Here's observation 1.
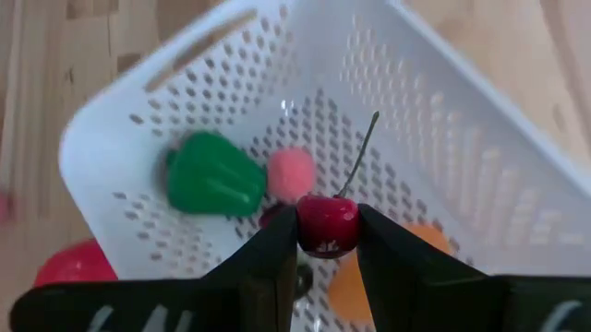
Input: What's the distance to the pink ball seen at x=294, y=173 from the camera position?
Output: Roughly 17.1 cm.
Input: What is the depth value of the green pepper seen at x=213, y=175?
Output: Roughly 15.9 cm.
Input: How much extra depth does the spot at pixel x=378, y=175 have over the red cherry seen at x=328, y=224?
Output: Roughly 9.6 cm.
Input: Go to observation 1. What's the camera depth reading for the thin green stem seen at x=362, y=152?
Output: Roughly 19.1 cm.
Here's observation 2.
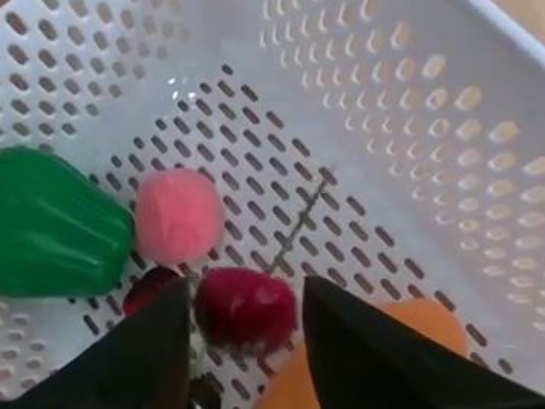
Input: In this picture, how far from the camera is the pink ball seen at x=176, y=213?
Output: Roughly 15.5 cm.
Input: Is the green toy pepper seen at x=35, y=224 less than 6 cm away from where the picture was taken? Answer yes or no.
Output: No.
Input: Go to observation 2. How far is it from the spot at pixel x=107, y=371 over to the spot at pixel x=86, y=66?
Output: Roughly 12.1 cm.
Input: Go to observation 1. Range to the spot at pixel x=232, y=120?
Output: Roughly 19.1 cm.
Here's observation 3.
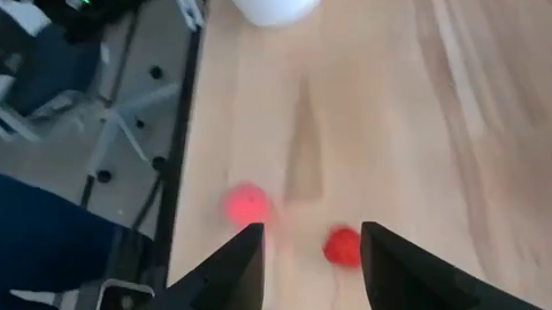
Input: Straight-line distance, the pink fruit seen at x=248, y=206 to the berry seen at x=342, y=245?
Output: Roughly 7.5 cm.
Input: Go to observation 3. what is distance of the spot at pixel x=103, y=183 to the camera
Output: Roughly 192.3 cm.
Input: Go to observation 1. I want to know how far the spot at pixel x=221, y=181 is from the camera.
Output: Roughly 16.0 cm.
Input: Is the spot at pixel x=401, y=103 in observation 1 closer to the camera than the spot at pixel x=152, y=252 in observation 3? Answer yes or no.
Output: Yes.
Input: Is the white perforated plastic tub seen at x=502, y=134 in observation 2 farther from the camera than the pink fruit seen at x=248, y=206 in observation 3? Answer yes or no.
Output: No.
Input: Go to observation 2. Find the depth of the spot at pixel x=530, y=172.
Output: Roughly 12.4 cm.
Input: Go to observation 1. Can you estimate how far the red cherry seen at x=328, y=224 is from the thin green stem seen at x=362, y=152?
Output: Roughly 10.5 cm.
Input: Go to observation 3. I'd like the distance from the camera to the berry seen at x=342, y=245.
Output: Roughly 20.5 cm.
